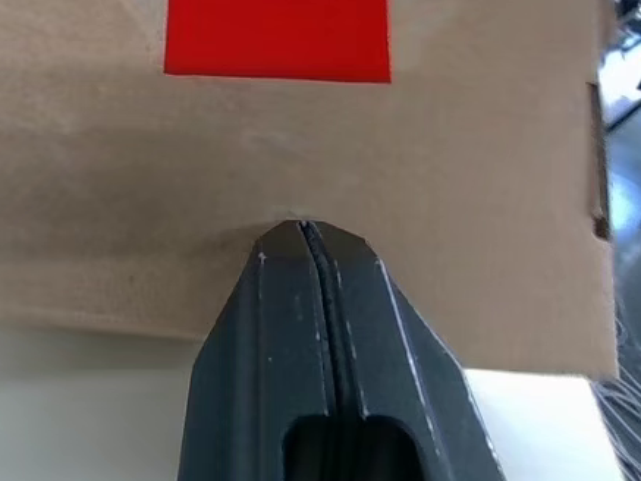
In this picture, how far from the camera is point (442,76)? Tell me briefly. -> Seen from the camera, point (442,76) lies at a depth of 114 millimetres.
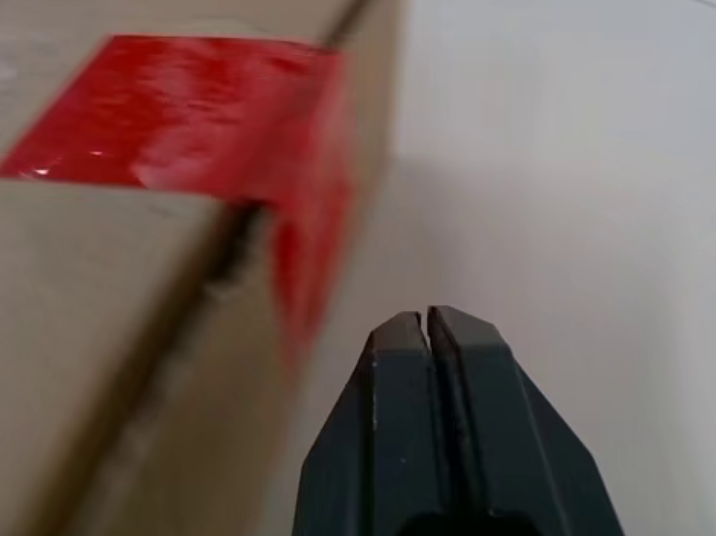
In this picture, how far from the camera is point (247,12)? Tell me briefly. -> Seen from the camera, point (247,12) lies at a depth of 129 millimetres.
